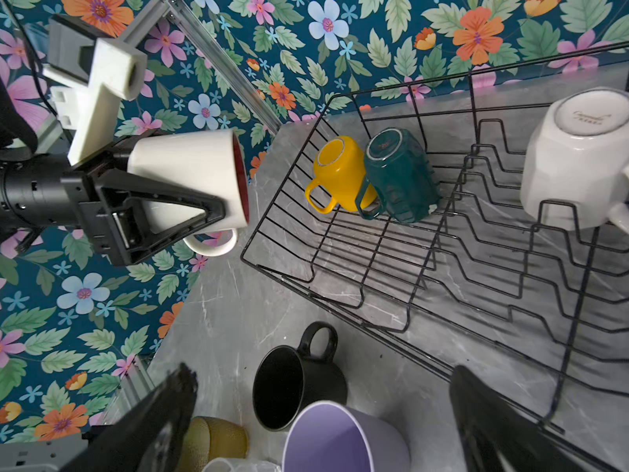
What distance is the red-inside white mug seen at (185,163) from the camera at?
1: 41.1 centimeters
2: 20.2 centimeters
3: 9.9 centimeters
2: 20.2 centimeters

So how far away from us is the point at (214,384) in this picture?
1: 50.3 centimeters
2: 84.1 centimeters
1: 50.3 centimeters

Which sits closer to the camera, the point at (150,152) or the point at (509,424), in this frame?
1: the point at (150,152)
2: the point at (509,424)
2: the point at (509,424)

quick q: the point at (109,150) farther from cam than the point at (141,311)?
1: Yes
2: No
2: No

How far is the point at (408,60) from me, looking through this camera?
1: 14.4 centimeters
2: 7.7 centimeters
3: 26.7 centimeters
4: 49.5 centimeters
4: 49.5 centimeters

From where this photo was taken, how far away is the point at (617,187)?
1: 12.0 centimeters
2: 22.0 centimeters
2: 22.0 centimeters

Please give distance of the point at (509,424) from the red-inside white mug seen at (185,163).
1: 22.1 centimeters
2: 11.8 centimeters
1: 22.1 centimeters

